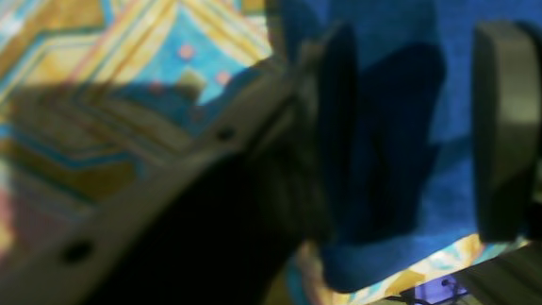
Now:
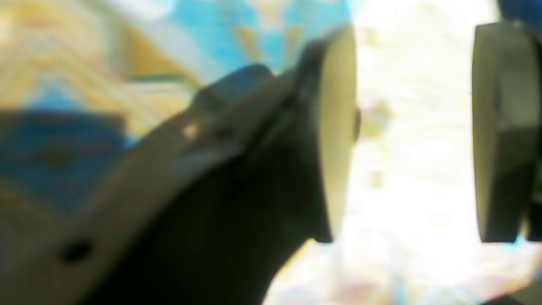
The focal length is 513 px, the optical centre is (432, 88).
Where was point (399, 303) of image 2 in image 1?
hidden
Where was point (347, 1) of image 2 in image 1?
out of view
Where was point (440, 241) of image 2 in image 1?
hidden
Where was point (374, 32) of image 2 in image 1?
out of view
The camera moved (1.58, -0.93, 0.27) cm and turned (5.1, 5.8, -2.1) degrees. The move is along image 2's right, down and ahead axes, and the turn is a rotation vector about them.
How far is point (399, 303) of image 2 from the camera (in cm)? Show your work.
Match in image 1: hidden, so can't triangulate
Depth ≈ 20.7 cm
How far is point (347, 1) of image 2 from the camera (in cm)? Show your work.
Match in image 1: out of view, so can't triangulate
Depth ≈ 18.8 cm
